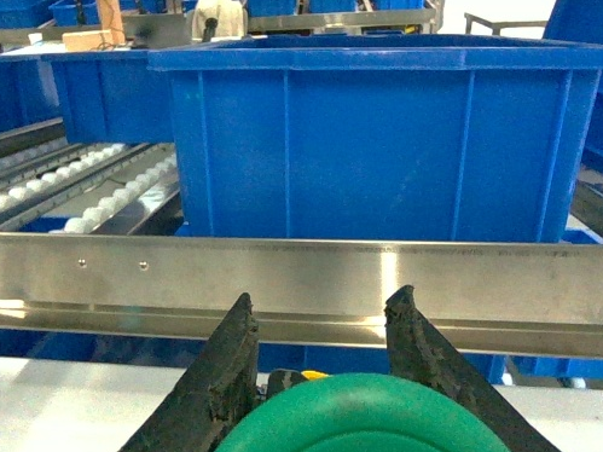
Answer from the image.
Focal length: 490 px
**Question:** Need to know how long the large blue bin at <380, 139> is before moving on. Tell me briefly.
**Answer:** Approximately 0.317 metres.

**Question:** The green button at <367, 430> or the large blue bin at <380, 139>, farther from camera? Tell me briefly.
**Answer:** The large blue bin, I'd say.

**Question:** Is the large blue bin at <380, 139>'s width bigger than 0.4 metres?
**Answer:** no

